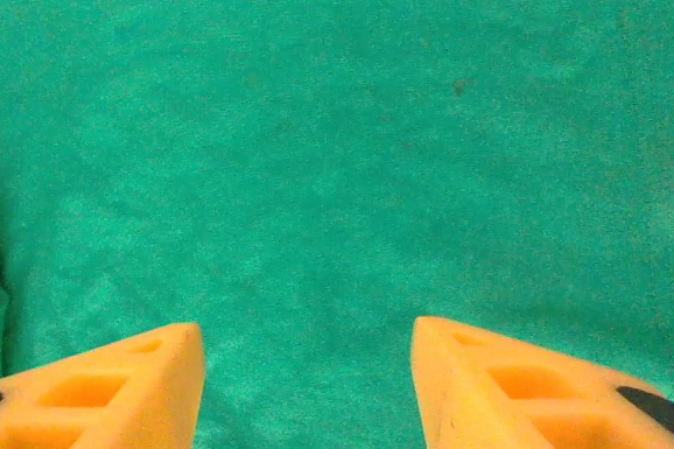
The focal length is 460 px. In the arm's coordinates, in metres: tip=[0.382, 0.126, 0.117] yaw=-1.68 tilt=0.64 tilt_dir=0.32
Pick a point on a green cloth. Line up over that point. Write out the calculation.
Green cloth: at (292, 121)
Where the gripper would land: (376, 285)
Error right in the image: about -0.034 m
Error up in the image: about 0.071 m
Image right, in the arm's axes = (cos(yaw), sin(yaw)) = (cos(-1.68), sin(-1.68)) = (-0.109, -0.994)
Image up, in the arm's axes = (-sin(yaw), cos(yaw)) = (0.994, -0.109)
Move = error right * image right + error up * image up = -0.034 * (-0.109, -0.994) + 0.071 * (0.994, -0.109) = (0.074, 0.026) m
New position = tip + move = (0.382, 0.126) + (0.074, 0.026) = (0.456, 0.152) m
Length of the move = sqrt(0.074^2 + 0.026^2) = 0.078 m
Lined up already (within 0.02 m)? 0.078 >= 0.02, so no
